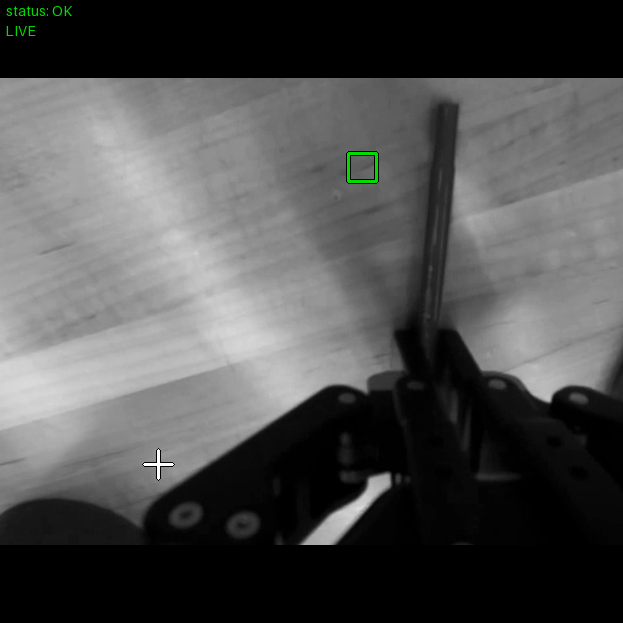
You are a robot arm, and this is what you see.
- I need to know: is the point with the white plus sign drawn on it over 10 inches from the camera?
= no
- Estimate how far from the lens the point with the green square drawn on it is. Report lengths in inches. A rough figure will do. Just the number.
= 6
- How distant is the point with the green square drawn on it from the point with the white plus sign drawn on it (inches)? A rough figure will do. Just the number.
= 6
